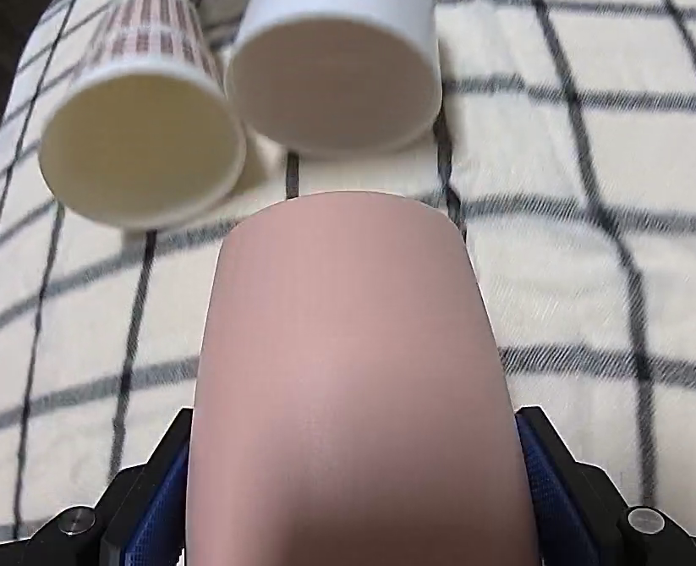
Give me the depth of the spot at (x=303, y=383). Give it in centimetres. 8.2 centimetres
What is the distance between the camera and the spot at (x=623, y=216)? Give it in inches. 5.9 inches
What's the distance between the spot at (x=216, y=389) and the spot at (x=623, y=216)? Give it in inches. 5.2 inches
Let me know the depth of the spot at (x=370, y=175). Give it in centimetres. 18.0 centimetres
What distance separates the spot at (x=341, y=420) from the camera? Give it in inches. 3.1 inches
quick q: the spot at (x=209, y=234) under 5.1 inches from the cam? No
